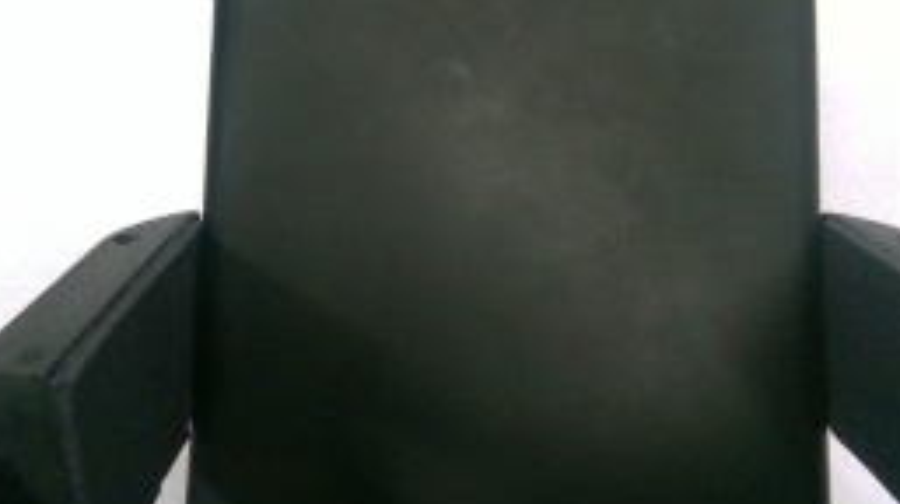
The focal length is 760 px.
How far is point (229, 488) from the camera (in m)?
0.082
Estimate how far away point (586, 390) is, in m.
0.084
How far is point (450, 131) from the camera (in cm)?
8.3
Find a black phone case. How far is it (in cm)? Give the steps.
Pixel: (509, 449)
Endpoints: (208, 220), (814, 220)
Span in the image = 814 - 208 = 606 px
Real span: about 6.7 cm
Depth = focal length * real span / span in the image = 760 * 6.7 / 606 = 8.4 cm
